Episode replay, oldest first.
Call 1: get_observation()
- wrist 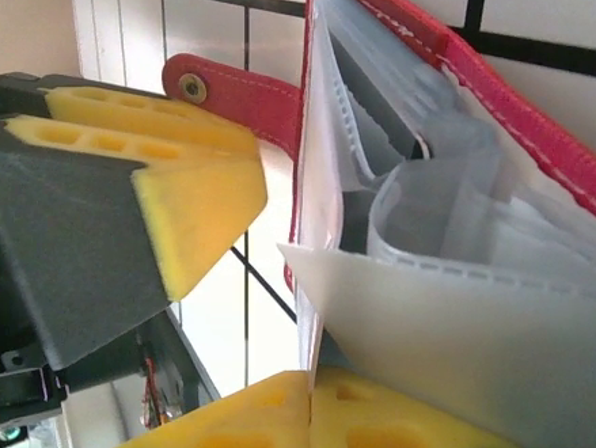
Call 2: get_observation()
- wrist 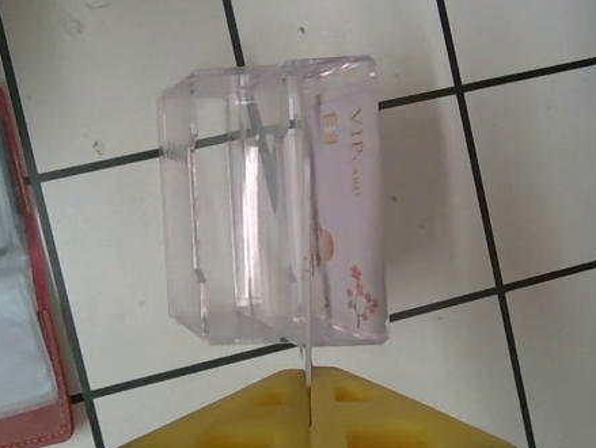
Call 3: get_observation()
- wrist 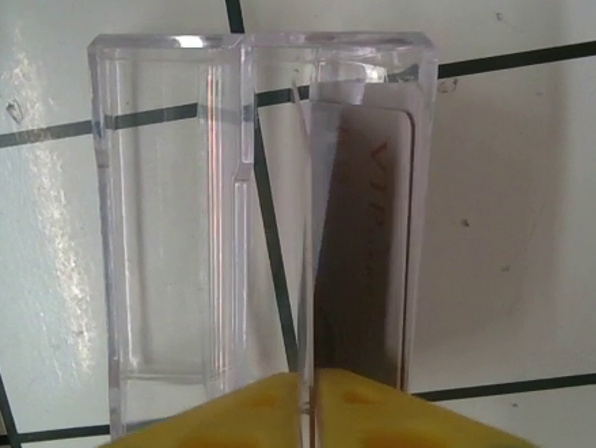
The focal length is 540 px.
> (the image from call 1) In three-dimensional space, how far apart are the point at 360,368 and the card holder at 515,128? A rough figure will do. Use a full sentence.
Taking depth into account, the point at 360,368 and the card holder at 515,128 are 2 in apart.
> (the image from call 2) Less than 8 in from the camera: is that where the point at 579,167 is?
nope
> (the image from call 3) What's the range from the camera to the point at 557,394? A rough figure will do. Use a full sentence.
The picture puts the point at 557,394 at a depth of 7 in.
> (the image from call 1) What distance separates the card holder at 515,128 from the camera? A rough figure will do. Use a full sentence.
The card holder at 515,128 lies at roughly 3 in from the camera.
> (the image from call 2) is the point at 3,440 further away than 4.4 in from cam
yep
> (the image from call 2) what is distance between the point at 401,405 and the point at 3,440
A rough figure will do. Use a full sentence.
The point at 401,405 and the point at 3,440 are 9 in apart.
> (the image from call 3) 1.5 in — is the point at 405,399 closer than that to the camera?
nope
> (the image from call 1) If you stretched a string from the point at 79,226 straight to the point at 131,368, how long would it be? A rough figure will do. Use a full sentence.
The distance of the point at 79,226 from the point at 131,368 is about 12 in.
